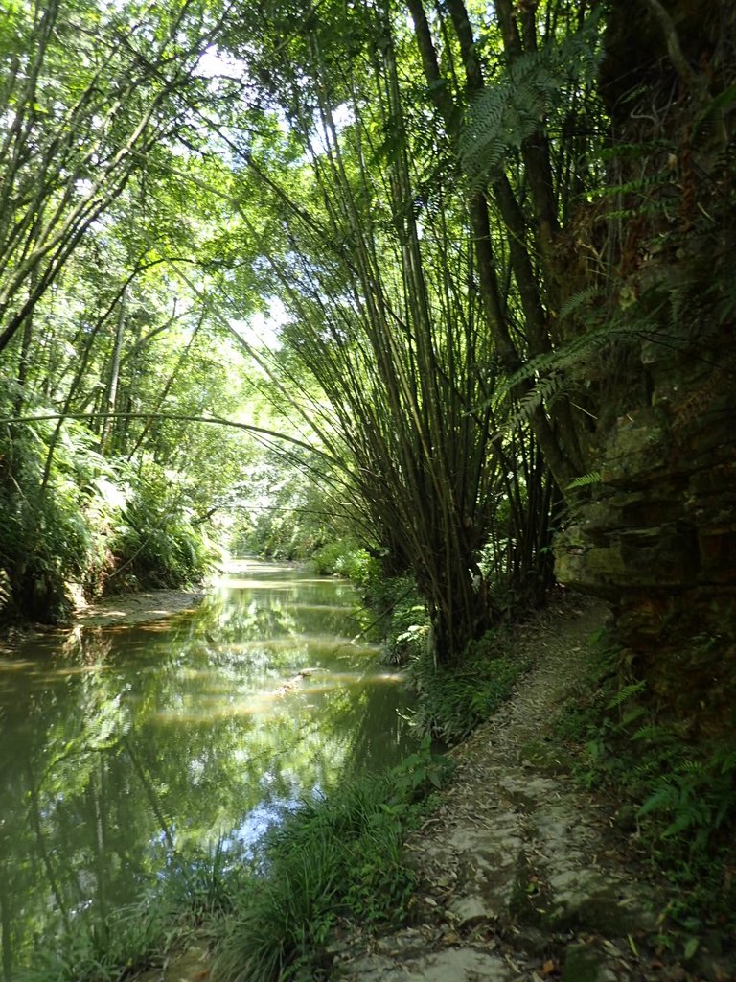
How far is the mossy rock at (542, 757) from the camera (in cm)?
217.2
